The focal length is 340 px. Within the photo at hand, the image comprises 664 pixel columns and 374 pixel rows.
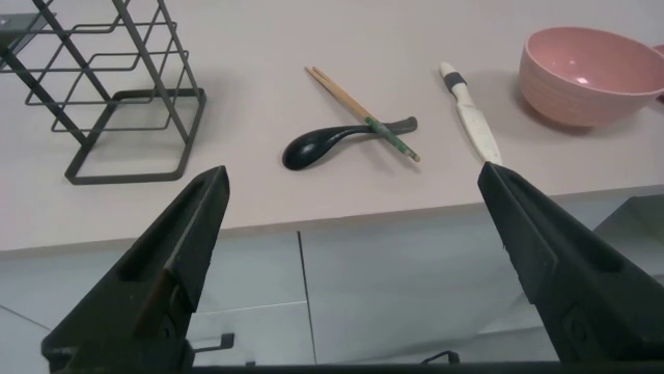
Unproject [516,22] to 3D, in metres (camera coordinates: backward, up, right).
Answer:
(-0.608, 0.306, 0.336)

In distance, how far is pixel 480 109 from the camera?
1.390 feet

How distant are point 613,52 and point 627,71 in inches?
1.14

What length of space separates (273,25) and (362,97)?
250 millimetres

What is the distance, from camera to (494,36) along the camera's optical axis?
0.563m

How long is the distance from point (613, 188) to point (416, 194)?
207mm

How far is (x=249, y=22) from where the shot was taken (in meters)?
0.580

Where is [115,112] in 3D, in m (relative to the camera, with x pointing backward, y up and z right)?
(-0.414, 0.097, -0.264)

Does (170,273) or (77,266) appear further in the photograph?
(77,266)

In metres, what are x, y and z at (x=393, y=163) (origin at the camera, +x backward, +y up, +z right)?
(-0.358, 0.029, 0.066)

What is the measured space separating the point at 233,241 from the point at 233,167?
0.249 feet

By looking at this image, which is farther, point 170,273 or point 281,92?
point 281,92

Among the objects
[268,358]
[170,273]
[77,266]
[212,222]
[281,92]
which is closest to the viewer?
[170,273]

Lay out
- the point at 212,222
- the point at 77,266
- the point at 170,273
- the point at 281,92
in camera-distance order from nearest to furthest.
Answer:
the point at 170,273, the point at 212,222, the point at 77,266, the point at 281,92

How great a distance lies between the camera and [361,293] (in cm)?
51.1

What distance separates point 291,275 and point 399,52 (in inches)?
14.40

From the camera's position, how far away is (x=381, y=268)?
447mm

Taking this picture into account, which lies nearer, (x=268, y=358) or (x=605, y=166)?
(x=605, y=166)

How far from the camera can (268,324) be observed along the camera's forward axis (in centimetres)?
56.8

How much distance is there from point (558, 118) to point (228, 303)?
1.574 feet

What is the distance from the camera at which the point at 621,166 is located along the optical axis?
0.364 metres

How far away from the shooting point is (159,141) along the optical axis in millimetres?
378

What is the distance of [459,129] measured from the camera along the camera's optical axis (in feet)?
1.303
